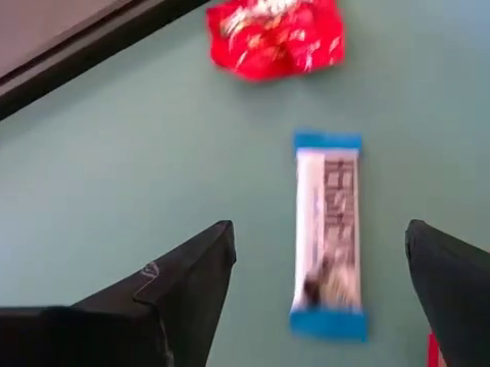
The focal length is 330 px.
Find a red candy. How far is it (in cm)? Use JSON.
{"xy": [274, 36], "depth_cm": 18.1}
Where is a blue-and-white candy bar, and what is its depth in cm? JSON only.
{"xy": [329, 232], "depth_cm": 16.3}
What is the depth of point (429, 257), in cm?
9.1
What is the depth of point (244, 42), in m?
0.180
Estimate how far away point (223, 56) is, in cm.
18.2
